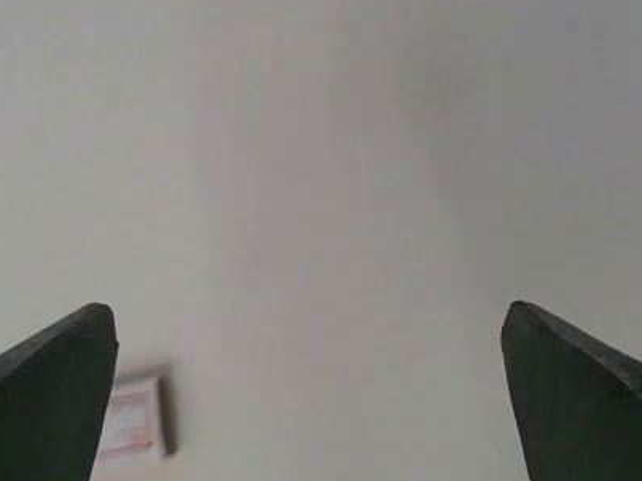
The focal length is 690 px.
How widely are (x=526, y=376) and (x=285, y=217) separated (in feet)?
0.756

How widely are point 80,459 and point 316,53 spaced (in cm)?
29.3

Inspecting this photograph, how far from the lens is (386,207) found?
330mm

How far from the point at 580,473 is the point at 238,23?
35.6cm

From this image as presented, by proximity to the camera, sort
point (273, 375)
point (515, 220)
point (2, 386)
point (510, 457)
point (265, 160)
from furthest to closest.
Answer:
1. point (265, 160)
2. point (273, 375)
3. point (515, 220)
4. point (510, 457)
5. point (2, 386)

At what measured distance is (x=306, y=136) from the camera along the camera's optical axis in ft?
1.190

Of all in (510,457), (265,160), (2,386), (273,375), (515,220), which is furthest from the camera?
(265,160)

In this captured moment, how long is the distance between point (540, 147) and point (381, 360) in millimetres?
119

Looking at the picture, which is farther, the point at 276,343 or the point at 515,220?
the point at 276,343

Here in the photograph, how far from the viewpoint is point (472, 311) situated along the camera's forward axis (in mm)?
298

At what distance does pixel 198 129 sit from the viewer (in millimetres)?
396

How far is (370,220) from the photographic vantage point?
33.2 centimetres

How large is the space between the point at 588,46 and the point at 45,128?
0.337 m

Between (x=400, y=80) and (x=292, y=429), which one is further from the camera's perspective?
(x=400, y=80)

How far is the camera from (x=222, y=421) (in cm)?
33.4

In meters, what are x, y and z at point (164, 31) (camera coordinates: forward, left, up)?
(0.434, 0.100, 0.133)

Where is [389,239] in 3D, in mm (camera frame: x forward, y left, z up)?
(325, -32, 0)

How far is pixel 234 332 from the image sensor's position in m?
0.345

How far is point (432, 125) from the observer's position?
0.334 m

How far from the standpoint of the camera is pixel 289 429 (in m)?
0.318

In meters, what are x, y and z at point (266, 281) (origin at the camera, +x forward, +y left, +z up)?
(0.346, 0.028, -0.020)

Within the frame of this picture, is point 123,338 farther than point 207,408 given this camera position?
Yes
